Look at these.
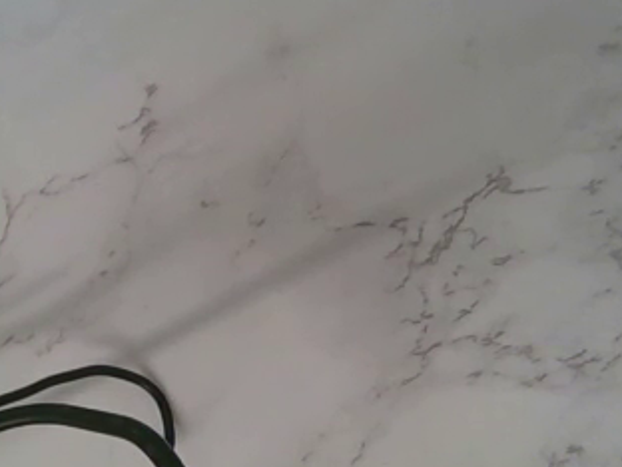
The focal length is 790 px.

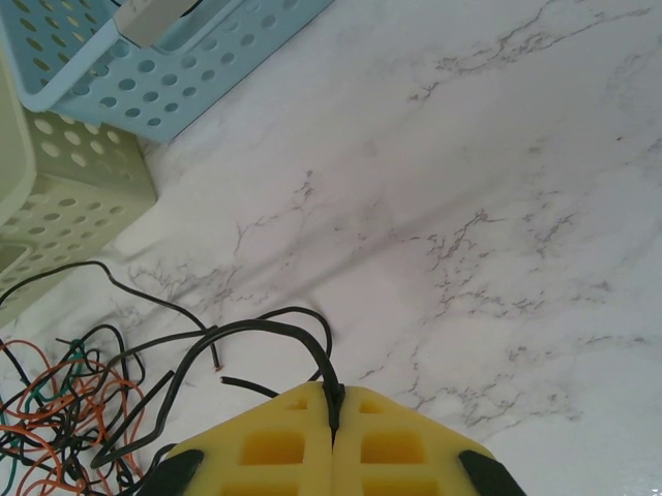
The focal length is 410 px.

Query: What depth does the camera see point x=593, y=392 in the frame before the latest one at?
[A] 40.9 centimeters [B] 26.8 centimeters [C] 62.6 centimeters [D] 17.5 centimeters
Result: [D]
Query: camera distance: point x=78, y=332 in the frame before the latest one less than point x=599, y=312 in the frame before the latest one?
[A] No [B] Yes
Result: [A]
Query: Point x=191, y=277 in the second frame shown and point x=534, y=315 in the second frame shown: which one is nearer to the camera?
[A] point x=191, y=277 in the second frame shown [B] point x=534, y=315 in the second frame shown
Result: [B]
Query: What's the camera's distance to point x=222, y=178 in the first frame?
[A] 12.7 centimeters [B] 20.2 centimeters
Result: [B]
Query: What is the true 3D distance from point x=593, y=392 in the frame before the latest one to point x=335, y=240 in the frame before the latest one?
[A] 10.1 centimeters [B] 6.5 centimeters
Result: [B]
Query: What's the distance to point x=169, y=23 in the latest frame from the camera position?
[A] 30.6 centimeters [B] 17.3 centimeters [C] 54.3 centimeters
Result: [B]
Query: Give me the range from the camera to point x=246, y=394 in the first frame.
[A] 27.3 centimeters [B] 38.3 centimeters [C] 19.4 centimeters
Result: [C]
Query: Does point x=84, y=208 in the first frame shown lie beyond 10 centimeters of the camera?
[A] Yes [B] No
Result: [A]
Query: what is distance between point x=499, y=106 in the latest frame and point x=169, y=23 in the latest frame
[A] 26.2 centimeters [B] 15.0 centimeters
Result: [B]
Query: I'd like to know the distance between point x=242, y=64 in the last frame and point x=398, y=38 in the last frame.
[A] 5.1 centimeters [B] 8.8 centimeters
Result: [B]
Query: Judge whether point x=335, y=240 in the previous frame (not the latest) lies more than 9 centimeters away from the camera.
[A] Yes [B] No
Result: [A]
